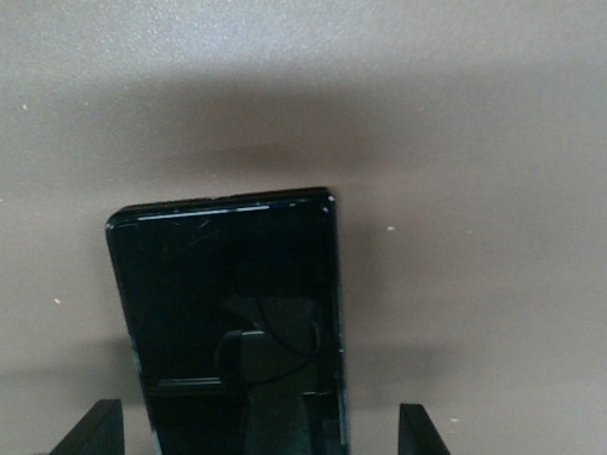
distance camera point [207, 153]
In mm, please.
146 mm.
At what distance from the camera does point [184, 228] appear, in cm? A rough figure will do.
14 cm.
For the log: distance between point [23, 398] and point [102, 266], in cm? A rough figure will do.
6 cm.
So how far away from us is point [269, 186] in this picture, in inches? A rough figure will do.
6 in.
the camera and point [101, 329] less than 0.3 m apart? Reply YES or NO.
YES.
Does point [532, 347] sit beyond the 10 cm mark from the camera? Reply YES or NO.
YES.
